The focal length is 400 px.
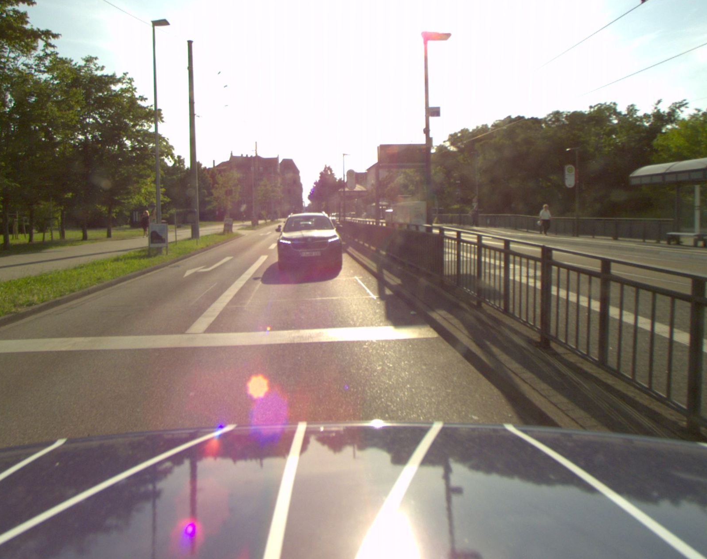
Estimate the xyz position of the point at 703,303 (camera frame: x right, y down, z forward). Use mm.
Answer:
(5758, 324, 7689)

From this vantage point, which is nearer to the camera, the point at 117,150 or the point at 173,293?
the point at 173,293

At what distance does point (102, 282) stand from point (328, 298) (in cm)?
571

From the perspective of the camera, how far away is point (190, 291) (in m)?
8.66

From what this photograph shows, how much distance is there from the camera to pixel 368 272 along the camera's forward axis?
1004 cm

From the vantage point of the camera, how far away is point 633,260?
13743 mm

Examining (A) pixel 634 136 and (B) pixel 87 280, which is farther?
(A) pixel 634 136

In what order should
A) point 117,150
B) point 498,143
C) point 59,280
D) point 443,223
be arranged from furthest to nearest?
1. point 498,143
2. point 443,223
3. point 117,150
4. point 59,280

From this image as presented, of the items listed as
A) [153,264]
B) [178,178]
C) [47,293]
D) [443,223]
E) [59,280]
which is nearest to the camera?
[47,293]

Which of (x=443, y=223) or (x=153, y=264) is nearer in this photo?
(x=153, y=264)

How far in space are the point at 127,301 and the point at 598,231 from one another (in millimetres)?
20763

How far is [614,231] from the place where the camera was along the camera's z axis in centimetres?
1970

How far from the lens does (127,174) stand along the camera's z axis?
2171cm

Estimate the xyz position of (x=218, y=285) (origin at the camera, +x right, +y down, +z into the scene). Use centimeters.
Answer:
(-332, 14, 950)

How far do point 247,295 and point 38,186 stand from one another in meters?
13.7

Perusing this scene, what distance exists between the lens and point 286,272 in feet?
35.3

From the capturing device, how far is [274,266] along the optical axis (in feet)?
41.7

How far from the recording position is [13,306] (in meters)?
6.72

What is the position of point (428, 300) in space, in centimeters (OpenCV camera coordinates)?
(114, 30, 683)

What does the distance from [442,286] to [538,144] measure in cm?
4080

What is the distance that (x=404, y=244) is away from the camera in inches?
360

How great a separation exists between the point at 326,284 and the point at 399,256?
186 centimetres

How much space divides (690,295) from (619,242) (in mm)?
11718
